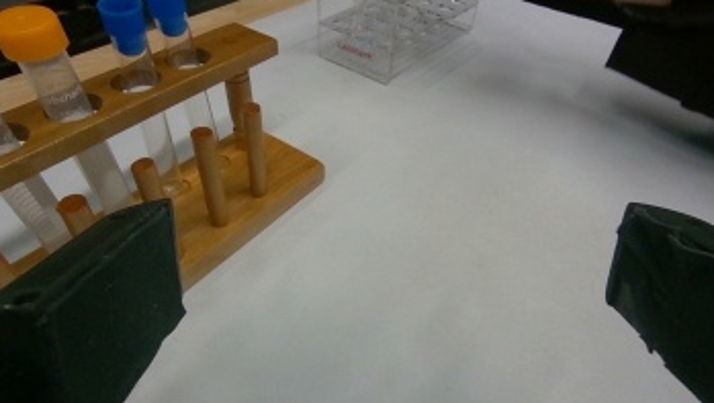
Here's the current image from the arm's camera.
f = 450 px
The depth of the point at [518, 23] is 493 mm.
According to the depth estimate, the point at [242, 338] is 207 mm from the camera.
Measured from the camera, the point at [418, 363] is 203 mm away.
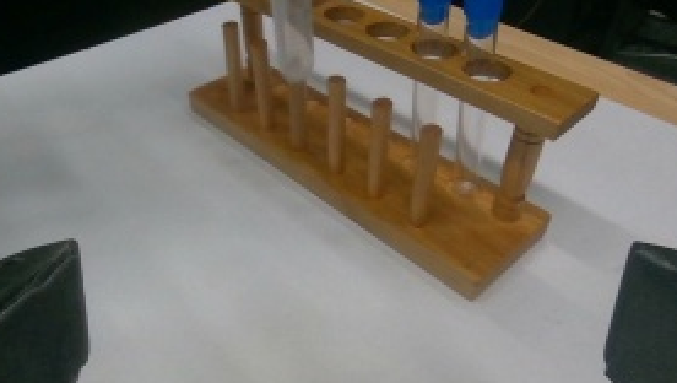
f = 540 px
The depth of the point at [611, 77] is 477 mm.
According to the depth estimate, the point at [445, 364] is 233 mm from the camera.
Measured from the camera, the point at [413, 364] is 232 mm away.
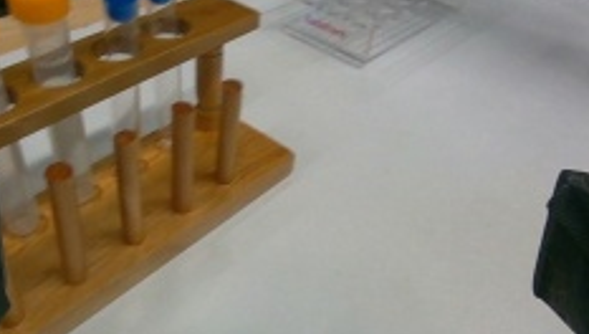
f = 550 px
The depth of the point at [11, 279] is 215 mm.
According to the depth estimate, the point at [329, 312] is 246 mm from the camera.
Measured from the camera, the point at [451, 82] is 414 mm away.
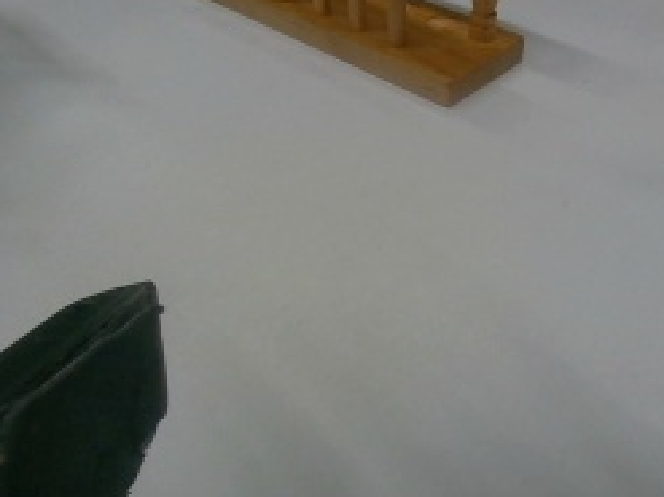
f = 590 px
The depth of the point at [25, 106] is 323 mm.
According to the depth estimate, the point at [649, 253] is 215 mm from the camera.
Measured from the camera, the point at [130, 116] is 310 mm away.
